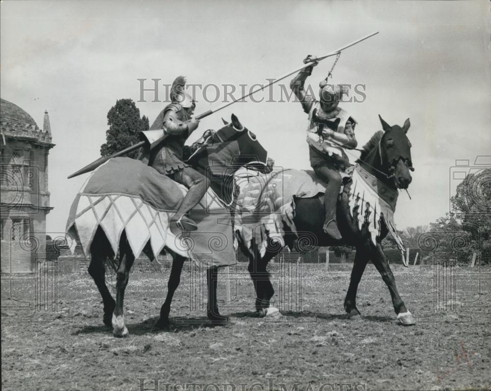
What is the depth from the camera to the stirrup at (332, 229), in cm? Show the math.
Edge pixels: (330, 219), (337, 239)
True size parallel to the image plane ≈ 27.1 cm
Size in the image = √((337 − 330)² + (239 − 219)²) = 21 px
Focal length ≈ 620 px
Depth = focal length × true size ÷ size in the image = 620 × 27.1 ÷ 21 = 800.1 cm
